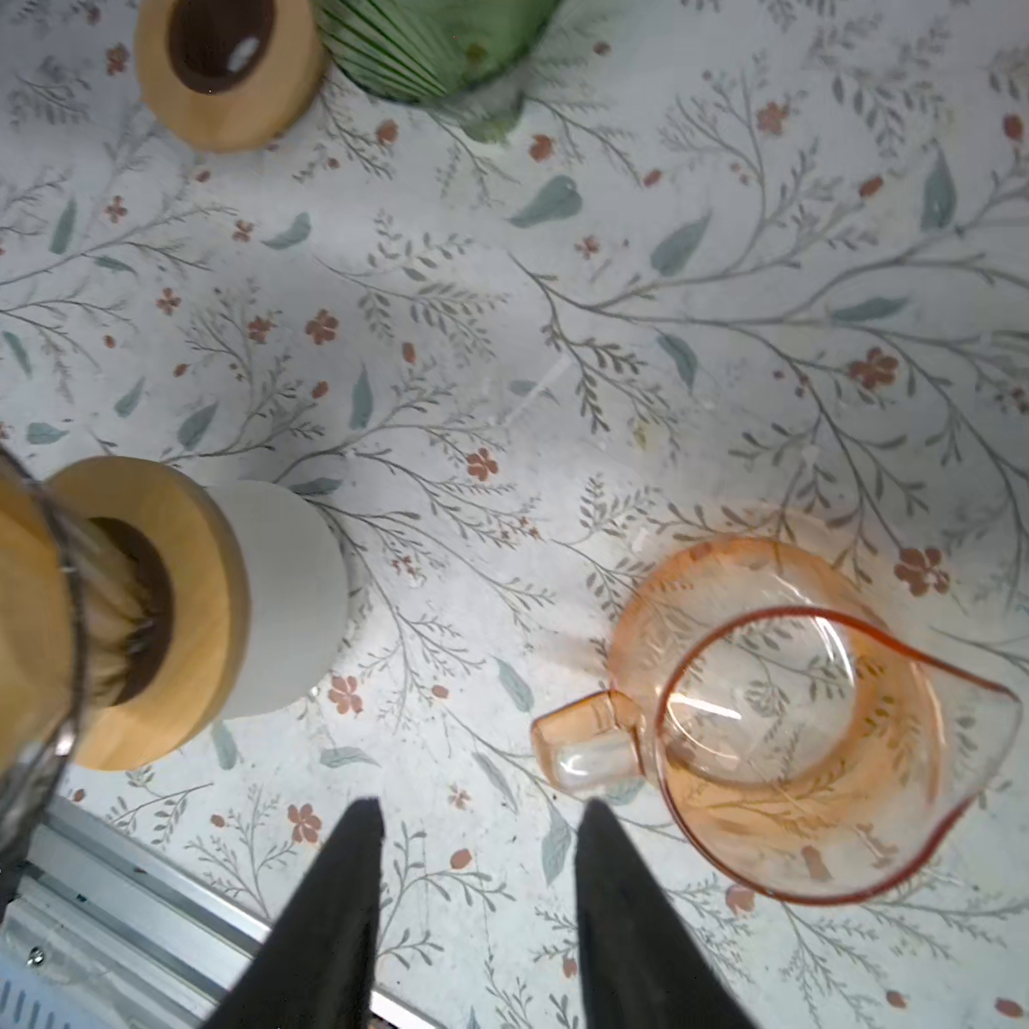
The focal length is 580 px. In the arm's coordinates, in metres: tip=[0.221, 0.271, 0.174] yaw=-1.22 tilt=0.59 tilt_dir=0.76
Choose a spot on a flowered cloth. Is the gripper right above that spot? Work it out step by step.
Flowered cloth: at (575, 357)
Where the gripper would land: (569, 649)
Offset right in the image ≈ 0.005 m
Offset up in the image ≈ 0.122 m
Image right, in the arm's axes = (cos(yaw), sin(yaw)) = (cos(-1.22), sin(-1.22)) = (0.344, -0.939)
Image up, in the arm's axes = (-sin(yaw), cos(yaw)) = (0.939, 0.344)
Move = offset right × image right + offset up × image up = 0.005 × (0.344, -0.939) + 0.122 × (0.939, 0.344) = (0.116, 0.037) m
Target = tip + move = (0.221, 0.271) + (0.116, 0.037) = (0.337, 0.308) m
Distance to move = √(0.116² + 0.037²) = 0.122 m
Lined up (within 0.02 m)? 0.122 ≥ 0.02, so no
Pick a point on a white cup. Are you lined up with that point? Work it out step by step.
White cup: at (291, 597)
Where the gripper would land: (569, 649)
Offset right in the image ≈ -0.099 m
Offset up in the image ≈ 0.024 m
Image right, in the arm's axes = (cos(yaw), sin(yaw)) = (cos(-1.22), sin(-1.22)) = (0.344, -0.939)
Image up, in the arm's axes = (-sin(yaw), cos(yaw)) = (0.939, 0.344)
Move = offset right × image right + offset up × image up = -0.099 × (0.344, -0.939) + 0.024 × (0.939, 0.344) = (-0.012, 0.101) m
Target = tip + move = (0.221, 0.271) + (-0.012, 0.101) = (0.209, 0.372) m
Distance to move = √((-0.012)² + 0.101²) = 0.102 m
Lined up (within 0.02 m)? 0.102 ≥ 0.02, so no
